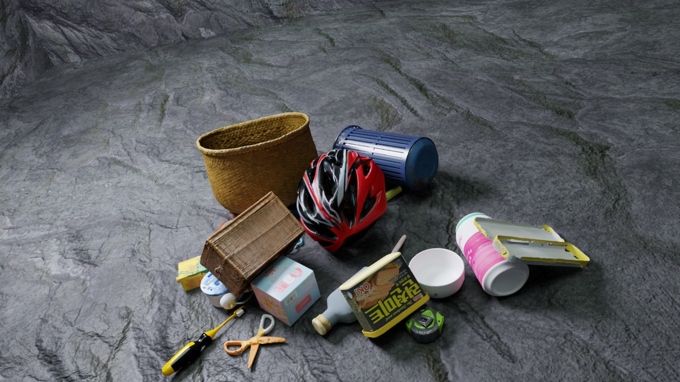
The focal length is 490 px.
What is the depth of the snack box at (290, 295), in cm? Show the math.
Edges: (265, 311), (309, 268)
True span across the view ~ 12.4 cm
Span in the image = sqrt((309 - 265)**2 + (311 - 268)**2) = 62 px
Depth = focal length * true span / span in the image = 490 * 12.4 / 62 = 98.0 cm
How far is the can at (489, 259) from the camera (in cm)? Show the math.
Edges: (460, 219), (517, 291)
True span across the view ~ 17.6 cm
Span in the image = sqrt((517 - 460)**2 + (291 - 219)**2) = 92 px
Depth = focal length * true span / span in the image = 490 * 17.6 / 92 = 93.7 cm
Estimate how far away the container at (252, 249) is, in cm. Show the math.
Edges: (213, 274), (288, 209)
True span across the view ~ 20.6 cm
Span in the image = sqrt((288 - 213)**2 + (274 - 209)**2) = 99 px
Depth = focal length * true span / span in the image = 490 * 20.6 / 99 = 102.0 cm
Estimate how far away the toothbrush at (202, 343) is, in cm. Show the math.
Edges: (163, 374), (244, 308)
True span across the view ~ 20.6 cm
Span in the image = sqrt((244 - 163)**2 + (374 - 308)**2) = 104 px
Depth = focal length * true span / span in the image = 490 * 20.6 / 104 = 97.1 cm
